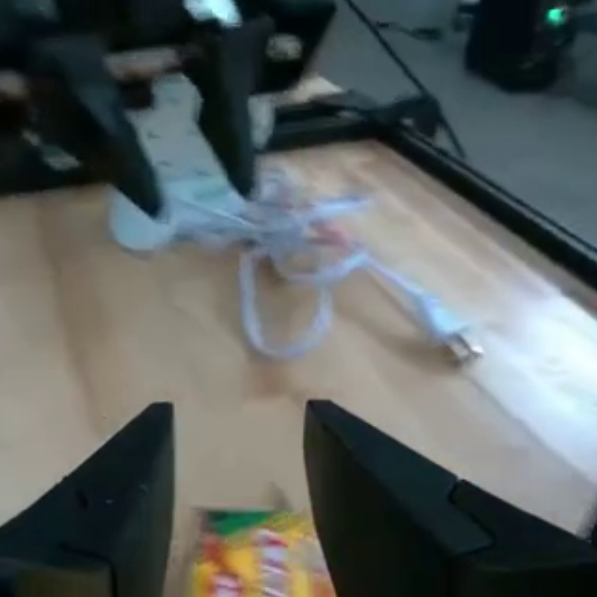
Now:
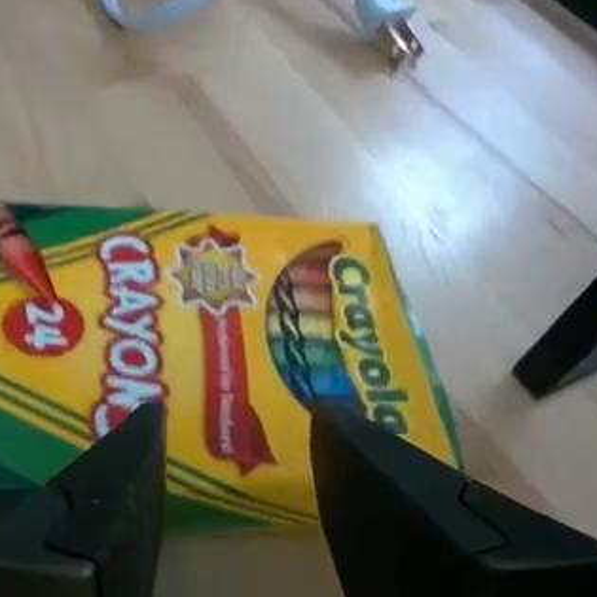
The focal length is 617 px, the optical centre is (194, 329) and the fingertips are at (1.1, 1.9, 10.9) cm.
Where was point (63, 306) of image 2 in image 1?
[234, 577]
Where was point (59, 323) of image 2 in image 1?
[234, 588]
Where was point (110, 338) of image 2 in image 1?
[260, 596]
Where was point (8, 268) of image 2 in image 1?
[206, 553]
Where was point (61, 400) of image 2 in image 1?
out of view
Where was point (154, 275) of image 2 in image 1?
[285, 556]
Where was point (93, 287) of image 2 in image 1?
[250, 564]
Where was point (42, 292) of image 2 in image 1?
[222, 568]
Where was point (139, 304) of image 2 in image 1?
[275, 575]
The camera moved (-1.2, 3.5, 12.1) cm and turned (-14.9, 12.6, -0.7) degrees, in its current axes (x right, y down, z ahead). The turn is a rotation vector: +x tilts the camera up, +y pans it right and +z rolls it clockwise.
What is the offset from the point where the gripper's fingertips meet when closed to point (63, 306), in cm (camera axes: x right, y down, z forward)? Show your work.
Same point in image 1: (234, 577)
Lens distortion: small
With the camera's turn undone = (234, 577) rotated by (14.9, -12.6, 0.7) degrees = (97, 405)
Parallax in y = 405 − 306 = 99 px
Pixels from centre = 405 − 329 = 76 px
Depth = (focal length × move down − pixels from centre × move ahead) ÷ parallax = (617 × 3.5 − 76 × 12.1) ÷ 99 = (2159.5 − 919.6) ÷ 99 = 1239.9 ÷ 99 = 12.5 cm
Right of the camera = (x − centre x) × depth ÷ focal length = (63 − 194) × 12.5 ÷ 617 = -2.7 cm
Down from the camera = (y − centre y) × depth ÷ focal length = (306 − 329) × 12.5 ÷ 617 = -0.5 cm
From the fingertips = (right, down, depth) − fingertips = (-2.7, -0.5, 12.5) − (1.1, 1.9, 10.9) = (-3.8, -2.4, 1.6) cm
Is that point where the fingertips would close? no
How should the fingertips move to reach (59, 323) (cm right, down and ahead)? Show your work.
Same point in image 1: (234, 588)
Lens distortion: small
With the camera's turn undone = (234, 588) rotated by (14.9, -12.6, 0.7) degrees = (97, 415)
Parallax in y = 415 − 323 = 92 px
Pixels from centre = 415 − 329 = 86 px
Depth = (focal length × move down − pixels from centre × move ahead) ÷ parallax = (617 × 3.5 − 86 × 12.1) ÷ 92 = (2159.5 − 1040.6) ÷ 92 = 1118.9 ÷ 92 = 12.2 cm
Right of the camera = (x − centre x) × depth ÷ focal length = (59 − 194) × 12.2 ÷ 617 = -2.7 cm
Down from the camera = (y − centre y) × depth ÷ focal length = (323 − 329) × 12.2 ÷ 617 = -0.1 cm
From the fingertips = (right, down, depth) − fingertips = (-2.7, -0.1, 12.2) − (1.1, 1.9, 10.9) = (-3.8, -2.0, 1.3) cm
Is that point where the fingertips would close? no
